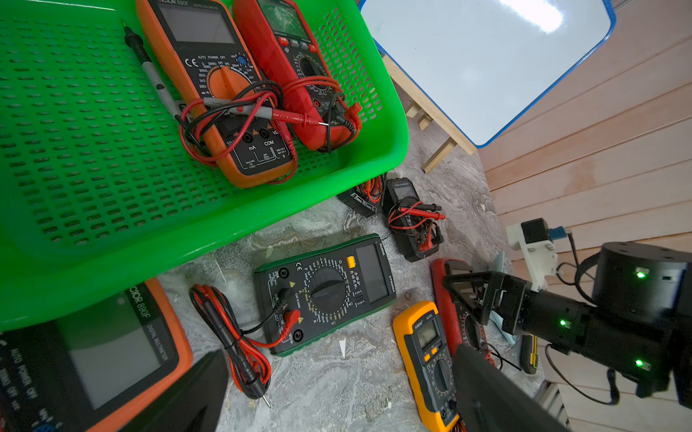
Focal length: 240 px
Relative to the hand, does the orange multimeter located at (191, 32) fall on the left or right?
Left.
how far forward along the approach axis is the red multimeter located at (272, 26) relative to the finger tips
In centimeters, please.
24.6cm.
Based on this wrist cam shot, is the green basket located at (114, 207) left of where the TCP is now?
Yes.
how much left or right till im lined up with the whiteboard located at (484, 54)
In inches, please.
7.7in to the right.
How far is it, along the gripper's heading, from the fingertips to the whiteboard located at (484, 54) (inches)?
12.9in.
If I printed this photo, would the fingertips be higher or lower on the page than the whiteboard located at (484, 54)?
Lower.
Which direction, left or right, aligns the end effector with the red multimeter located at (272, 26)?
Left.
